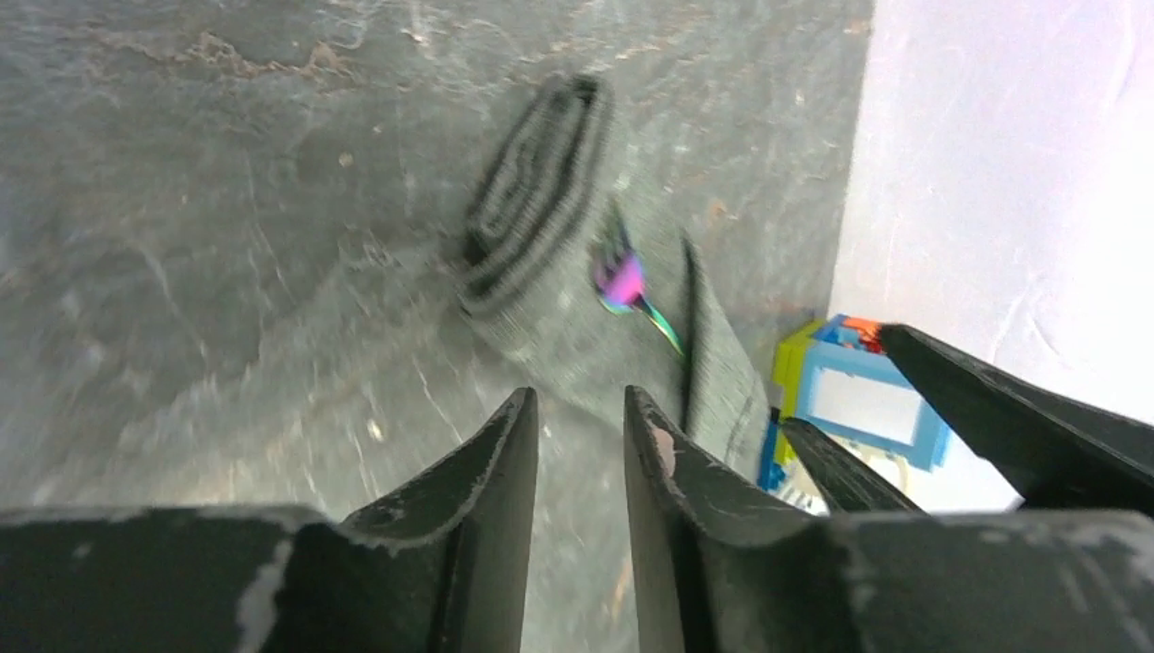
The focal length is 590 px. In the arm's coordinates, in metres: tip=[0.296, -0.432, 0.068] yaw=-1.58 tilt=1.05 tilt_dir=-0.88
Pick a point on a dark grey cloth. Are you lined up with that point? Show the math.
Dark grey cloth: at (591, 353)
Going straight down, the gripper lands at: (439, 360)
Gap right in the picture ≈ 0.054 m
Gap up in the picture ≈ -0.009 m
Picture right, in the arm's axes = (cos(yaw), sin(yaw)) = (cos(-1.58), sin(-1.58)) = (-0.009, -1.000)
Picture up, in the arm's axes = (-sin(yaw), cos(yaw)) = (1.000, -0.009)
Move = gap right × picture right + gap up × picture up = 0.054 × (-0.009, -1.000) + (-0.009) × (1.000, -0.009) = (-0.009, -0.054) m
Target = tip + move = (0.296, -0.432) + (-0.009, -0.054) = (0.287, -0.486) m
Distance to move = √((-0.009)² + (-0.054)²) = 0.055 m
Lined up (within 0.02 m)? 0.055 ≥ 0.02, so no
